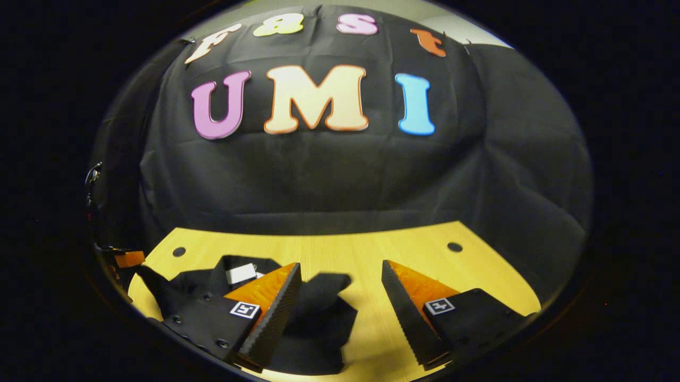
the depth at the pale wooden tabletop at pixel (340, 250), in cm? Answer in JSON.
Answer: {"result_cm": 43.1}
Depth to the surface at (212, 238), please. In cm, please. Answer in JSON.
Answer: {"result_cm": 43.0}
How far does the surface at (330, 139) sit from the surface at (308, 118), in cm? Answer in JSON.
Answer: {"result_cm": 11.4}
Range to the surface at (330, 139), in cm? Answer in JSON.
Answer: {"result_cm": 55.3}
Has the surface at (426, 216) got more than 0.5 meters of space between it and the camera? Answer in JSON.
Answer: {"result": true}
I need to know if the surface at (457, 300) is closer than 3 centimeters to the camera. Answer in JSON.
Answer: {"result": false}
